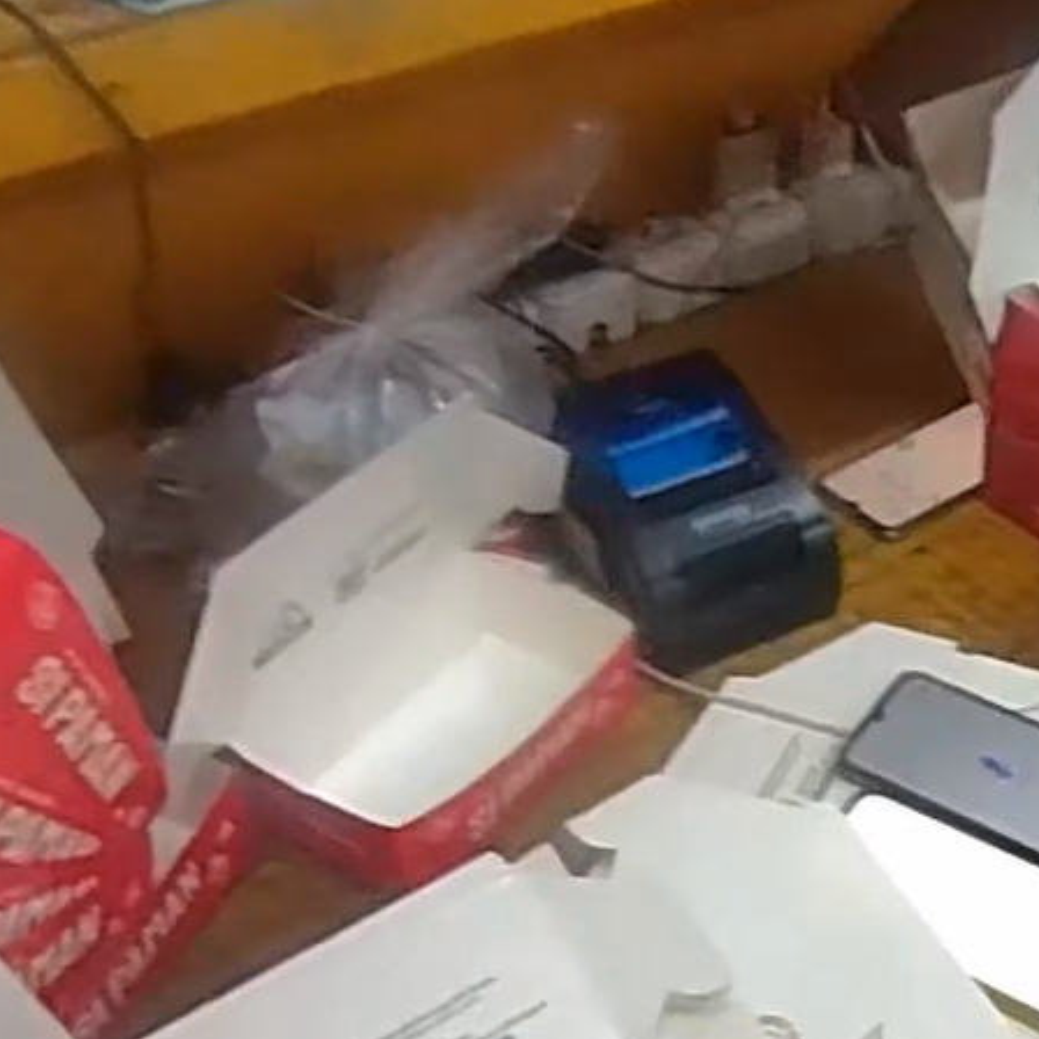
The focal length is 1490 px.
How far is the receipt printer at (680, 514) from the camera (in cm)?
90.3
